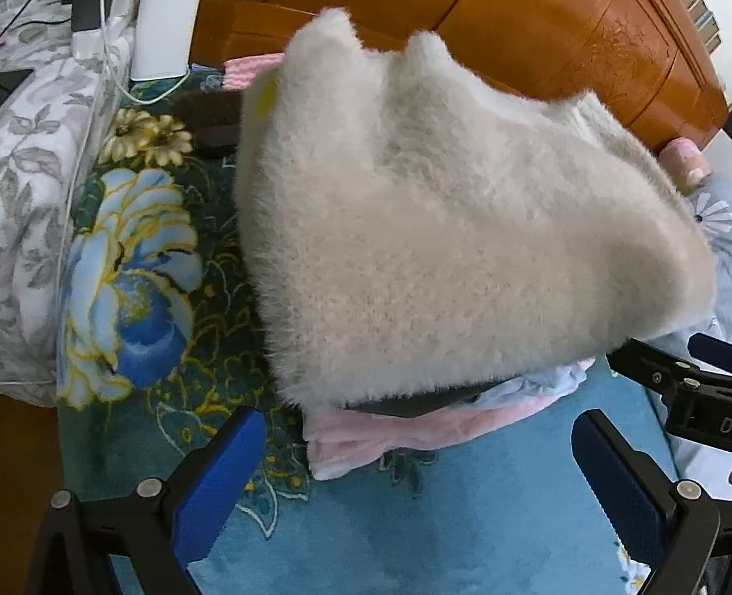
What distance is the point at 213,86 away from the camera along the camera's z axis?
0.395 m

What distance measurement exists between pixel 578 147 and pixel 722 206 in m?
0.914

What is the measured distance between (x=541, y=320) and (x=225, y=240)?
0.850 feet

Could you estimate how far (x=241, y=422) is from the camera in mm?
97

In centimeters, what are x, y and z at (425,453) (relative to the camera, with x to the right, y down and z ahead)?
(4.5, 12.7, 28.0)

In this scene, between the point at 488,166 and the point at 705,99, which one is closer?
the point at 488,166

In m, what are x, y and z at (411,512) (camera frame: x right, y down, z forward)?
(0.030, 0.163, 0.248)

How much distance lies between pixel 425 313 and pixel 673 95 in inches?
42.14

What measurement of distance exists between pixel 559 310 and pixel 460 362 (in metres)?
0.044

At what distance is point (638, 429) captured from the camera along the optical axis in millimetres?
421

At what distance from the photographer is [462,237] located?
12.1 centimetres

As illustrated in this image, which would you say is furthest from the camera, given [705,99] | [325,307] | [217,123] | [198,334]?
[705,99]

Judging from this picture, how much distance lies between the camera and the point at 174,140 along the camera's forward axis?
324 millimetres

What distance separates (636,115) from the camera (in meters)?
0.668

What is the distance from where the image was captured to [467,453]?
29.7 centimetres

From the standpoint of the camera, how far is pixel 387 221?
4.58 inches

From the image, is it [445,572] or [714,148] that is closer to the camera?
[445,572]

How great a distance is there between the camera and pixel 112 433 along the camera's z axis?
18.9cm

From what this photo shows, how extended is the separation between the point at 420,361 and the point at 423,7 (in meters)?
0.539

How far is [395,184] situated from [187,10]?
16.71 inches

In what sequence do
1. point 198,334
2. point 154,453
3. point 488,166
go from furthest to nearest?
point 198,334 > point 154,453 > point 488,166

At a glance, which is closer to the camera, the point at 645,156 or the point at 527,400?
the point at 645,156

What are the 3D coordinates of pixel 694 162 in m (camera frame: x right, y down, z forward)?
(0.906, -0.385, 0.684)
